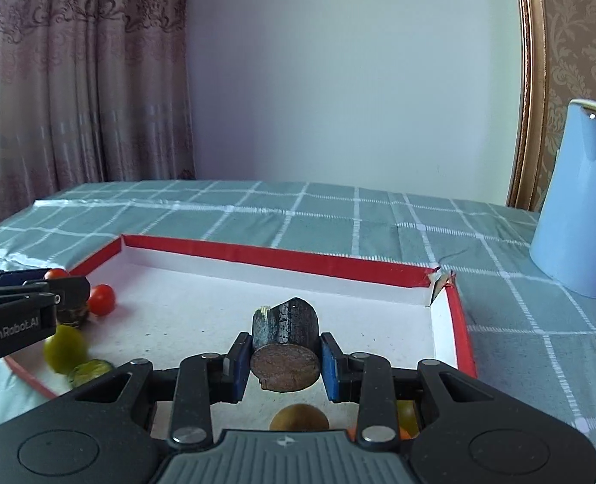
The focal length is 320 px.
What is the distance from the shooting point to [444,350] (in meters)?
0.196

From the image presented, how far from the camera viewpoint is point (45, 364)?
0.572ft

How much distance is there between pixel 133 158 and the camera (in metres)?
1.013

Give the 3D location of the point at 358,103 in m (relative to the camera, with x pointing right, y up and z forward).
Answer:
(0.199, 0.450, 0.968)

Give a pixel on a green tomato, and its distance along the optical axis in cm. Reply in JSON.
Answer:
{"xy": [65, 349], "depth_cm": 16.4}

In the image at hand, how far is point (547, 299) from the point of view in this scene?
0.268 meters

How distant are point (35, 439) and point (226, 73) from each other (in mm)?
1289

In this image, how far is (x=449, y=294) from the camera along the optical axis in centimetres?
22.7

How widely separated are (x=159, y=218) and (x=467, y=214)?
482mm

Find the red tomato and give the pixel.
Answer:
[57, 274]

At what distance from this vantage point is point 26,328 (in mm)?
86

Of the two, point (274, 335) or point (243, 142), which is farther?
point (243, 142)

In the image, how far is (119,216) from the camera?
1.463 feet

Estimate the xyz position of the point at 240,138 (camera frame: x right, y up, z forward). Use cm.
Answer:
(-21.7, 40.5, 119.5)

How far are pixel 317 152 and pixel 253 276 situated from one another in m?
0.889

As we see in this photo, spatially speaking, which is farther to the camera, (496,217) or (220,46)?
(220,46)

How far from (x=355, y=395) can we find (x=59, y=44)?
1.072 meters

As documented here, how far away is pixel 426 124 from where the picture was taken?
0.901m

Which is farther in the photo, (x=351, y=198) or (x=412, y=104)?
(x=412, y=104)

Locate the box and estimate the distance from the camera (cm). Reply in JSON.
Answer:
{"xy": [271, 257], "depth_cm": 27.7}

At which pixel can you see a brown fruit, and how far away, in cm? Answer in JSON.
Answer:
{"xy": [299, 418], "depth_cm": 13.3}
